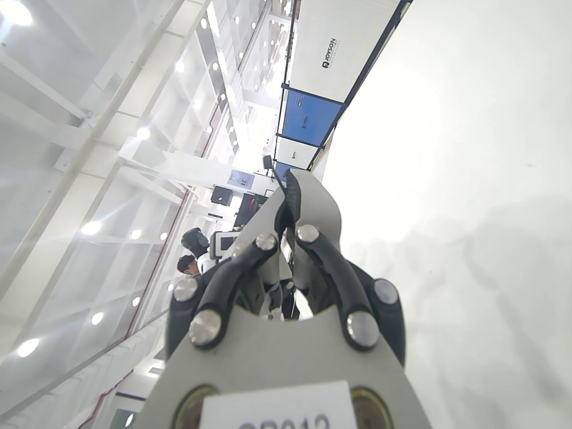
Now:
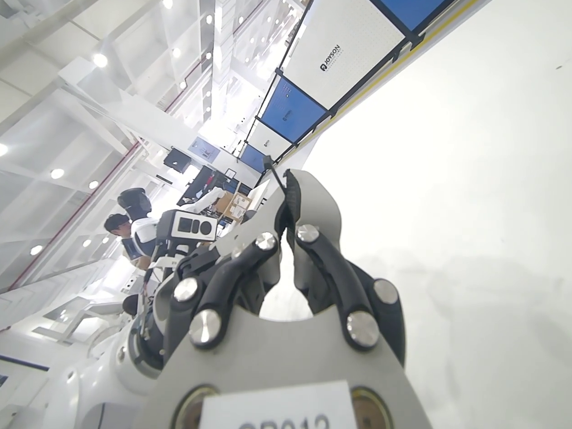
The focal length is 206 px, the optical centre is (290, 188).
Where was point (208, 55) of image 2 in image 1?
[222, 96]
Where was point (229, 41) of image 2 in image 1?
[236, 77]
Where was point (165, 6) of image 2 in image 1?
[179, 71]
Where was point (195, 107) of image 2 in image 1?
[224, 145]
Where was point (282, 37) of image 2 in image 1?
[281, 54]
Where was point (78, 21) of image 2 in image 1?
[122, 109]
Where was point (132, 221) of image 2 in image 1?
[197, 258]
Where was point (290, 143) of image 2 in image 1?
[316, 147]
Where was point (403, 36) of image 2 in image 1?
[398, 0]
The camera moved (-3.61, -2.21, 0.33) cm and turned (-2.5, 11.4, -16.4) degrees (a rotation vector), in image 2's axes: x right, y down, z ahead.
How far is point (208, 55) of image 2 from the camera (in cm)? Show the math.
In image 1: (222, 96)
Lens distortion: small
With the camera's turn undone = (222, 96) rotated by (2.5, -11.4, 16.4) degrees = (206, 54)
Parallax in x = 206 − 208 = -2 px, too small to triangulate
Depth ≈ 629.3 cm
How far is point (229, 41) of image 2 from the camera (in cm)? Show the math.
In image 1: (236, 77)
Lens distortion: small
With the camera's turn undone = (236, 77) rotated by (2.5, -11.4, 16.4) degrees = (227, 40)
Parallax in x = 227 − 229 = -2 px, too small to triangulate
Depth ≈ 625.9 cm
